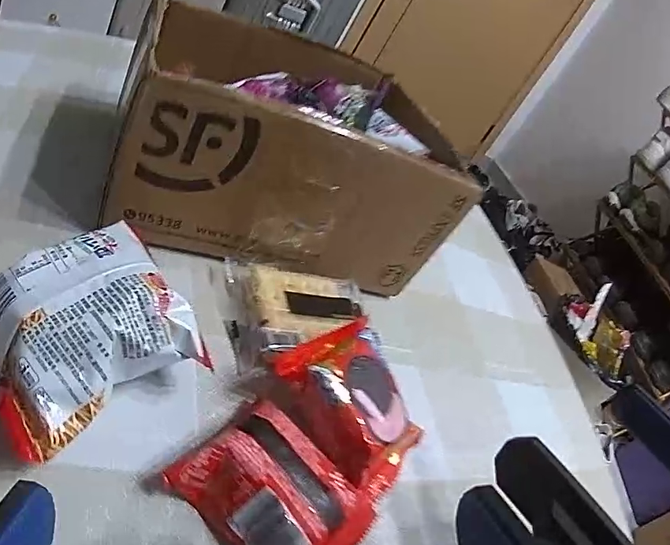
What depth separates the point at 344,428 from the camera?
0.210 meters

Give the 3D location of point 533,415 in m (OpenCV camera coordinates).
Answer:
(0.167, 0.109, 0.364)

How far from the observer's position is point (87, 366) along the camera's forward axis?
6.96 inches

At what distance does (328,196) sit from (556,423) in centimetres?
27.4

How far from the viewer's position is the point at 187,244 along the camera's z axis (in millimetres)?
294

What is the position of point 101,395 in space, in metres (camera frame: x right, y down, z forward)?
(-0.097, 0.050, 0.180)

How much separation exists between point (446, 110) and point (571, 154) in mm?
744

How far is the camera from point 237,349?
0.259m

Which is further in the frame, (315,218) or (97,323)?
(315,218)

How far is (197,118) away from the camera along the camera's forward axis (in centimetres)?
24.4

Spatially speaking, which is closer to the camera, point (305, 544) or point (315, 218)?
point (305, 544)

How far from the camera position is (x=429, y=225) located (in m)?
0.321

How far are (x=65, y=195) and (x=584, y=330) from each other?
121.4 centimetres

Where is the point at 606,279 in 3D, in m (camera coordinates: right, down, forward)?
(1.117, -0.014, 1.770)

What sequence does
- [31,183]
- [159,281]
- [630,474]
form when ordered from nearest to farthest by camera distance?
[159,281] → [31,183] → [630,474]

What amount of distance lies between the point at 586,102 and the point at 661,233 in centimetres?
107.4

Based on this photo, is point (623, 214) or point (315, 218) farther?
point (623, 214)

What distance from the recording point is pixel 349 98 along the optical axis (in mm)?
324

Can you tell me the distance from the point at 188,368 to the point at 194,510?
0.075m

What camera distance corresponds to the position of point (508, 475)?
0.420 ft

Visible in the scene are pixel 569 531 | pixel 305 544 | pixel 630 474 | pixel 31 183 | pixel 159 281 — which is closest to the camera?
pixel 569 531

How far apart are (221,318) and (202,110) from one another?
116 millimetres

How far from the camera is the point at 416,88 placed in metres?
2.464
